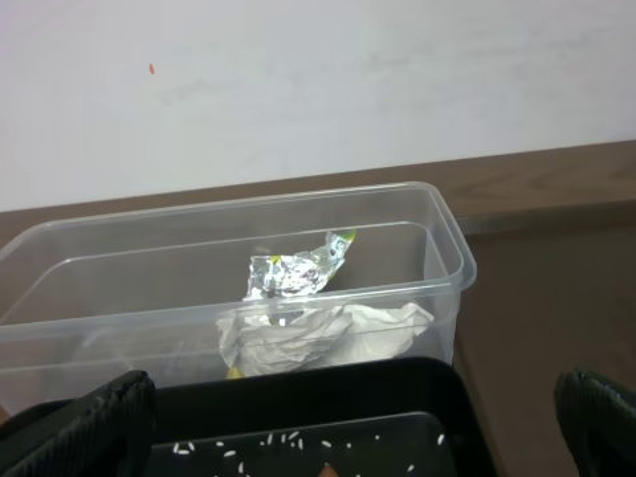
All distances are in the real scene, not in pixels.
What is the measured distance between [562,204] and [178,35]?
492 millimetres

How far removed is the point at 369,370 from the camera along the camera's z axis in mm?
255

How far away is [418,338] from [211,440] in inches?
5.70

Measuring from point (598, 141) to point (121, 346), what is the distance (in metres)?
0.65

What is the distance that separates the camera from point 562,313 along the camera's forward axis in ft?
1.06

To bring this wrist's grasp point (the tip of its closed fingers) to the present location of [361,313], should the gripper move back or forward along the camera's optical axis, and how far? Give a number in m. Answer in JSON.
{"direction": "forward", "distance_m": 0.159}

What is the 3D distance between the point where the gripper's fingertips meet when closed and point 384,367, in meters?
0.17

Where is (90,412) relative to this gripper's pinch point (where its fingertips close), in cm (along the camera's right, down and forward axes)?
(-4.7, -0.3, -1.6)

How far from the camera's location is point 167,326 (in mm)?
244

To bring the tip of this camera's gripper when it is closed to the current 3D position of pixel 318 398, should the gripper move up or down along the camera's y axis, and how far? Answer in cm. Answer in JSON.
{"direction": "down", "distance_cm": 6.4}

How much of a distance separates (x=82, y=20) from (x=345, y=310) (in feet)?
1.63

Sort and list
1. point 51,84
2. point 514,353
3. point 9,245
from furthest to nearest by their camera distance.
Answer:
1. point 51,84
2. point 9,245
3. point 514,353

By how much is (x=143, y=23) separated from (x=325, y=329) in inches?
17.99

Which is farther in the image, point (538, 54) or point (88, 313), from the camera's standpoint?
point (538, 54)

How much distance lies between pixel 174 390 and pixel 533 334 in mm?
251

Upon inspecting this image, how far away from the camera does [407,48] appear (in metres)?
0.53

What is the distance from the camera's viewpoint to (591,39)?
0.52 metres

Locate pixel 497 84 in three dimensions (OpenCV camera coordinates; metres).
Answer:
(0.238, -0.205, 0.550)

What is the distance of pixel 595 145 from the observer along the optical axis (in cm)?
58.6

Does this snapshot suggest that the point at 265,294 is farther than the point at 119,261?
No

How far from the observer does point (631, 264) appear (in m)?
0.36

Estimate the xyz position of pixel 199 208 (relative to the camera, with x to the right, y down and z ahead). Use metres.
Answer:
(-0.092, -0.023, 0.347)

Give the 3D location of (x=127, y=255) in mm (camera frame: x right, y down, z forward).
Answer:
(-155, 14, 367)

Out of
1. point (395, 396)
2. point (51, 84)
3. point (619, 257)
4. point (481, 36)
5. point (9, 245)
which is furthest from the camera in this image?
point (51, 84)

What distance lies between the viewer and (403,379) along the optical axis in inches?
10.14

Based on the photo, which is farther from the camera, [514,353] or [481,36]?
[481,36]

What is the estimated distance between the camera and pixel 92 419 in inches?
3.10
